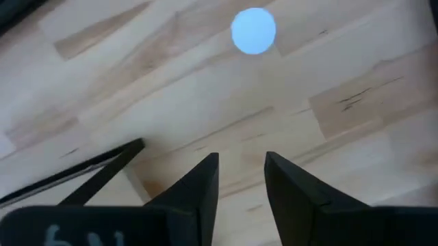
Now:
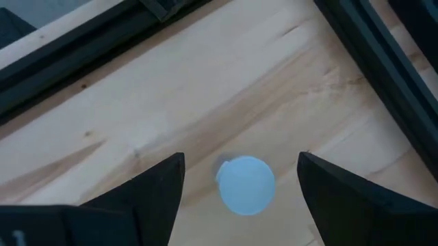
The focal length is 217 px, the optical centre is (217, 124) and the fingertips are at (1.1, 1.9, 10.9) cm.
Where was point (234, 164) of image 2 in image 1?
[244, 14]
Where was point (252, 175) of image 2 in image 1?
[257, 24]
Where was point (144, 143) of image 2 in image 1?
[184, 6]
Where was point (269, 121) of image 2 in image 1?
out of view
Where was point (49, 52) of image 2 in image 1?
out of view
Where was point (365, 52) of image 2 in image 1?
out of view
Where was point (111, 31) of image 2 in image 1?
out of view
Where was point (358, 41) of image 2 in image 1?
out of view
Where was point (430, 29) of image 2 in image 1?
out of view
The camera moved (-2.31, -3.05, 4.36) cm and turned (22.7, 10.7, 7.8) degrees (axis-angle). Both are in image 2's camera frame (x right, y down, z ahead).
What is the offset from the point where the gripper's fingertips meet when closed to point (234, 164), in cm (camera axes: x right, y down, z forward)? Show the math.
In image 1: (244, 14)
Lens distortion: small
With the camera's turn undone = (244, 14) rotated by (-22.7, -10.7, -7.8) degrees = (194, 108)
Disparity in y = 108 − 164 = -56 px
Pixels from centre = 108 − 124 = -16 px
Depth = (focal length × move down − pixels from centre × move ahead) ÷ disparity = (217 × (-3.05) − (-16) × 4.36) ÷ (-56) = (-661.85 − (-69.76)) ÷ (-56) = -592.09 ÷ (-56) = 10.6 cm
Right of the camera = (x − centre x) × depth ÷ focal length = (234 − 217) × 10.6 ÷ 217 = 0.8 cm
Down from the camera = (y − centre y) × depth ÷ focal length = (164 − 124) × 10.6 ÷ 217 = 2.0 cm
Offset = (right, down, depth) − fingertips = (0.8, 2.0, 10.6) − (1.1, 1.9, 10.9) = (-0.3, 0.1, -0.3) cm
If I closed now, would that point be between the fingertips? yes
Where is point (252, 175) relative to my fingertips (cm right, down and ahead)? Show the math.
In image 1: (257, 24)
Lens distortion: small
With the camera's turn undone = (257, 24) rotated by (-22.7, -10.7, -7.8) degrees = (207, 115)
Disparity in y = 115 − 175 = -60 px
Pixels from centre = 115 − 124 = -9 px
Depth = (focal length × move down − pixels from centre × move ahead) ÷ disparity = (217 × (-3.05) − (-9) × 4.36) ÷ (-60) = (-661.85 − (-39.24)) ÷ (-60) = -622.61 ÷ (-60) = 10.4 cm
Right of the camera = (x − centre x) × depth ÷ focal length = (252 − 217) × 10.4 ÷ 217 = 1.7 cm
Down from the camera = (y − centre y) × depth ÷ focal length = (175 − 124) × 10.4 ÷ 217 = 2.4 cm
Offset = (right, down, depth) − fingertips = (1.7, 2.4, 10.4) − (1.1, 1.9, 10.9) = (0.6, 0.5, -0.5) cm
If I closed now, would that point be between the fingertips? yes
